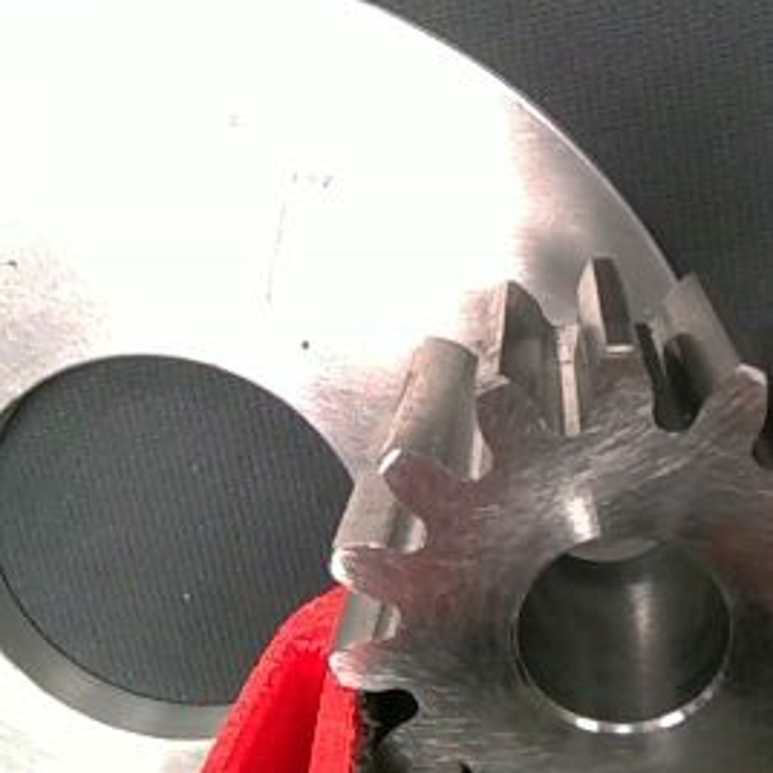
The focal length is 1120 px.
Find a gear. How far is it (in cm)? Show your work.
Location: (624, 627)
Opposite edges: (434, 766), (763, 430)
Apparent size = sqrt((763 - 434)^2 + (766 - 430)^2) = 470 px
Physical size ≈ 3.3 cm
Distance from the camera = focal length * physical size / apparent size = 1120 * 3.3 / 470 = 7.9 cm
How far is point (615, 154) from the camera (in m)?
0.124
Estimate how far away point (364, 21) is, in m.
0.116
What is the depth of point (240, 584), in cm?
14.0
